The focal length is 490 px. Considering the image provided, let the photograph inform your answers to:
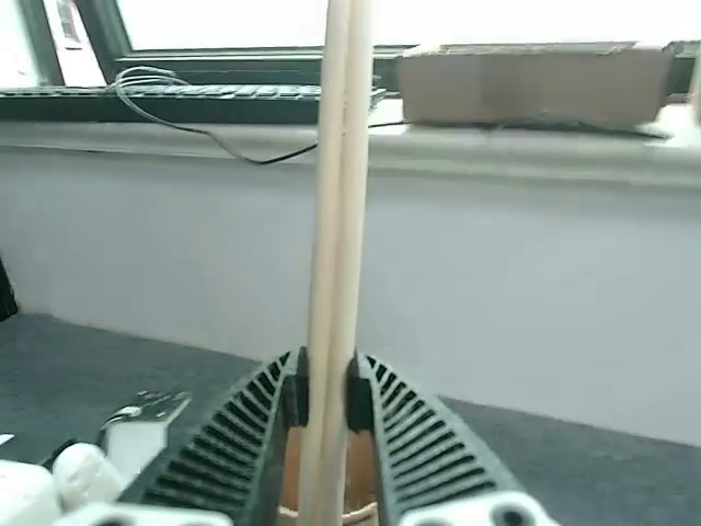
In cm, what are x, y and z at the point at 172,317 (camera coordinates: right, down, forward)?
(-23.0, 6.5, 60.2)

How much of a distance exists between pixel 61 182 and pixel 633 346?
24.53 inches

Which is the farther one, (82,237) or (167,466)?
(82,237)

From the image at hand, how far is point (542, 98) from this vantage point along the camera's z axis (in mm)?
375

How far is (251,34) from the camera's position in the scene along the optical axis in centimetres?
63.6

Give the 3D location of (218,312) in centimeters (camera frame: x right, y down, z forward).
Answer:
(-16.6, 5.7, 57.4)

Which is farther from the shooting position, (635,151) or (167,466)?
(635,151)

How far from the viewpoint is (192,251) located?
55.2 cm

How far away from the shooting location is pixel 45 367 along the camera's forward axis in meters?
0.57

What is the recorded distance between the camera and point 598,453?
0.43 m

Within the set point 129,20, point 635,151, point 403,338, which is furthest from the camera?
point 129,20

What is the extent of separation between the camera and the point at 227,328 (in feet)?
1.90

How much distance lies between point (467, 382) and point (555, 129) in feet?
0.81

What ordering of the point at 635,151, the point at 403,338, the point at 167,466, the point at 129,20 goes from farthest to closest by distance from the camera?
the point at 129,20 > the point at 403,338 > the point at 635,151 > the point at 167,466

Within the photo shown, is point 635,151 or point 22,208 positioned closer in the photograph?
point 635,151

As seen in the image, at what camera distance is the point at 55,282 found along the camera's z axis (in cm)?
65.4

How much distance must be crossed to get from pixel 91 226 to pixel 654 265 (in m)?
0.59

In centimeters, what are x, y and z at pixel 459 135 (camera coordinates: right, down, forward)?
(7.8, -10.2, 39.4)

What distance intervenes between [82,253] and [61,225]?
42mm

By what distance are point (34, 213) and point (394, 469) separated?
2.232 feet

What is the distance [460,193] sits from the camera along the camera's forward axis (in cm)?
41.2

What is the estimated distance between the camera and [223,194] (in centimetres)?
50.7

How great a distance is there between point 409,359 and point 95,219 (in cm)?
40.1
